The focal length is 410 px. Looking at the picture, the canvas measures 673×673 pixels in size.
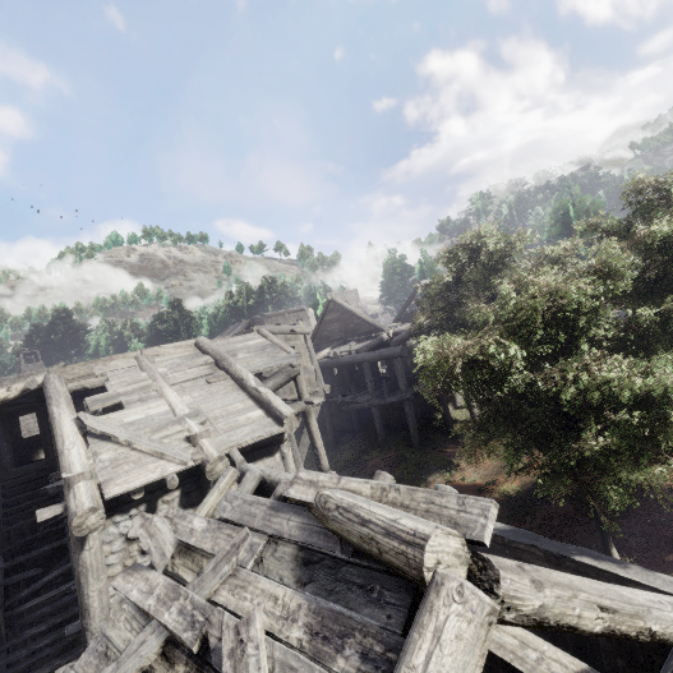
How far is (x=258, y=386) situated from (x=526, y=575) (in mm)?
9584

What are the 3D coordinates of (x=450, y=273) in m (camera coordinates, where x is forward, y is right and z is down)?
(17.57, 4.88, -2.71)

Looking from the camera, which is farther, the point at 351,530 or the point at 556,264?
the point at 556,264

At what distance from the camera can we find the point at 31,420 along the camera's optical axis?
3642 centimetres

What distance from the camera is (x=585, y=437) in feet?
28.8

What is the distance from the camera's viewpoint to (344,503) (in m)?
4.15

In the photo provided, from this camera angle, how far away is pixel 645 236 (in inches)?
362

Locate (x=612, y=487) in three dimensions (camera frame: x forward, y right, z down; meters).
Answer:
(7.36, 4.78, 2.60)

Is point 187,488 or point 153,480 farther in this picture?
point 187,488

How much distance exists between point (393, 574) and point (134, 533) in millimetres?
7294

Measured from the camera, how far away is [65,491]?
829 centimetres

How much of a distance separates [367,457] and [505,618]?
18.8 metres

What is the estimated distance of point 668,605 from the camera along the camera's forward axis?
4383 mm

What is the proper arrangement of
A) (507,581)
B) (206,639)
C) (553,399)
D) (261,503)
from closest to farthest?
1. (507,581)
2. (206,639)
3. (261,503)
4. (553,399)

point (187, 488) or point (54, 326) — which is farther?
point (54, 326)

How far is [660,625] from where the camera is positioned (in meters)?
4.10

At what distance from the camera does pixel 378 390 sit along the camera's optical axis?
23086 millimetres

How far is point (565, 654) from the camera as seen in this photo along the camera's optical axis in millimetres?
5686

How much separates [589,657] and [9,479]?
703 inches

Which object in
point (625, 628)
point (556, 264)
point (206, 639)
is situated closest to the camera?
point (625, 628)

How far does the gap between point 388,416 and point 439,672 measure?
22.6 metres

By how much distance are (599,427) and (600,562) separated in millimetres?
2468

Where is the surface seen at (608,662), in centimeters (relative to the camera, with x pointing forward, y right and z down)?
(746, 466, 557)
